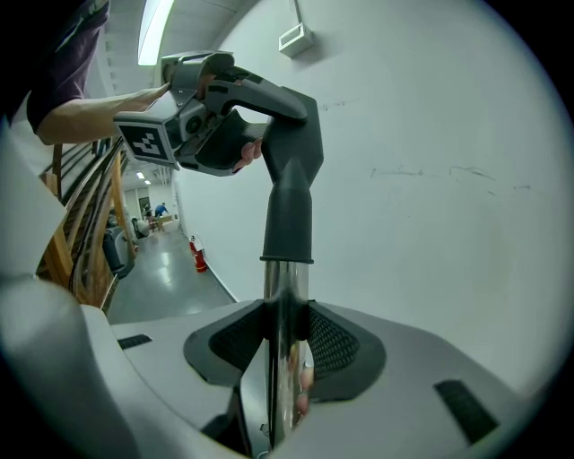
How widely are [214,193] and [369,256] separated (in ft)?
2.753

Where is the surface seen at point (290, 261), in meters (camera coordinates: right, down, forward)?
(0.002, 0.023, 0.096)

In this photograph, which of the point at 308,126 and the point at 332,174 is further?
the point at 332,174

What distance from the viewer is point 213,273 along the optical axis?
46.36 inches

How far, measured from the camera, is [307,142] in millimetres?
123

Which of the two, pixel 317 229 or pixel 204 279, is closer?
pixel 317 229

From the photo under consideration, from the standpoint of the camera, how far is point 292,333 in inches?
3.35

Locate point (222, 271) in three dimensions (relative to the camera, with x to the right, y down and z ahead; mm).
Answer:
(-481, 310, 937)

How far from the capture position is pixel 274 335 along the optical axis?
85mm

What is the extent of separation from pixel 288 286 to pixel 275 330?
0.035 meters

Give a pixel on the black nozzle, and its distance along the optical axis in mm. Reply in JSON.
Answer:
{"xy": [291, 178], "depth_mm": 108}

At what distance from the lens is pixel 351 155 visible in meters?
0.233

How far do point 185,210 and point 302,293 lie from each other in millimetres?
2312

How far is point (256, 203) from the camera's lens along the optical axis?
0.475m

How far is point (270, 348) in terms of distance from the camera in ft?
0.278

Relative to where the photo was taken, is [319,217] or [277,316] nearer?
[277,316]

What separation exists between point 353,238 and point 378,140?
0.197 metres

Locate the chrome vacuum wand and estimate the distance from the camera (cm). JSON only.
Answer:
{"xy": [285, 301], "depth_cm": 9.0}

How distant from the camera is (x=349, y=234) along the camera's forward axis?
0.900 feet
